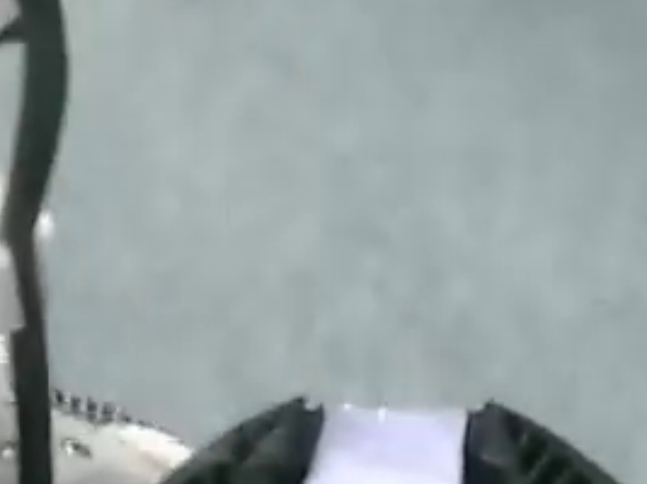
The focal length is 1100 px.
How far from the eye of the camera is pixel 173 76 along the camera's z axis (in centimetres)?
58.0

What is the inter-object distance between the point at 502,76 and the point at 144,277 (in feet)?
0.686

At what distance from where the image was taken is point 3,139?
55.5 centimetres

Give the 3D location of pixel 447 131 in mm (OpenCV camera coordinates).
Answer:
(60, -54, 537)

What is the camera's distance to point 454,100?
21.72 inches

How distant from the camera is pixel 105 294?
0.487 m

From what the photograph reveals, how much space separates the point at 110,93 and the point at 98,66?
0.022 metres

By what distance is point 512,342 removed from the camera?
1.479 ft

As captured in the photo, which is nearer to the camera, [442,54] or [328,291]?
[328,291]

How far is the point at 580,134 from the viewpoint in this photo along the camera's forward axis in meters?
0.528

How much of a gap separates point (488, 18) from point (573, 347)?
222 millimetres

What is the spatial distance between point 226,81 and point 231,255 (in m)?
0.118

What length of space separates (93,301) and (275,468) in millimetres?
379

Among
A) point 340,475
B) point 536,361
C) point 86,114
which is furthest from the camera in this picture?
point 86,114

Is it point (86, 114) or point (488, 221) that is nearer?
point (488, 221)

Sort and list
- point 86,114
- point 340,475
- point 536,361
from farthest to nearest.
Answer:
point 86,114, point 536,361, point 340,475

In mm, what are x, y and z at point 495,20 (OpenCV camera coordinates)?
(93, -120, 592)

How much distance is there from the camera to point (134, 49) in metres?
0.596

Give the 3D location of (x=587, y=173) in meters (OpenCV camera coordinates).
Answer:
(0.125, -0.033, 0.511)

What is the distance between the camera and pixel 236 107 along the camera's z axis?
56.1 centimetres

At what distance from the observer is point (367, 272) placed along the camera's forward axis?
1.584 ft

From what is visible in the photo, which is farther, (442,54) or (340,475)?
(442,54)

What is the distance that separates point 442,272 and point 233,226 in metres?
0.098
